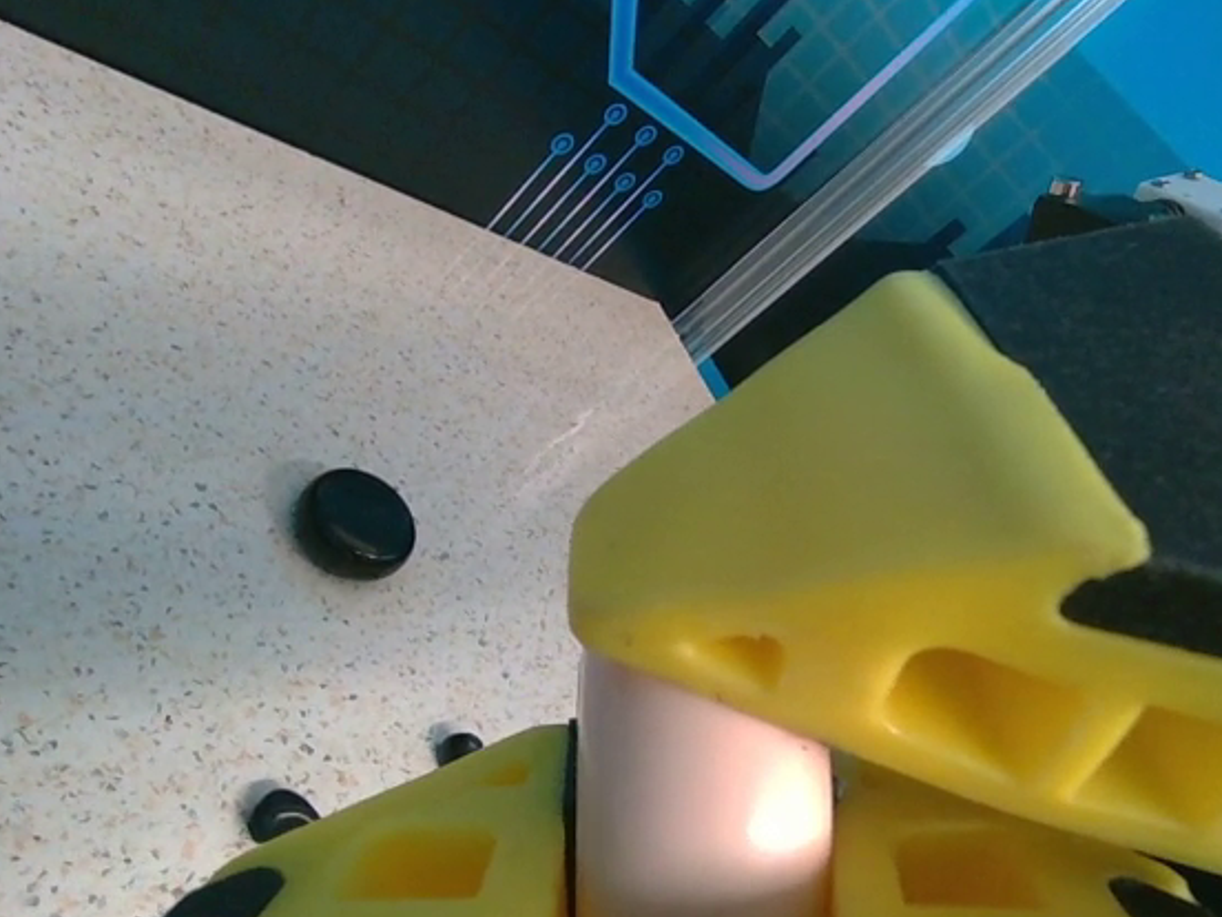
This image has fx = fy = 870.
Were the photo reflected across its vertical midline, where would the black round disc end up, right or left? right
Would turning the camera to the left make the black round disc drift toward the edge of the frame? no
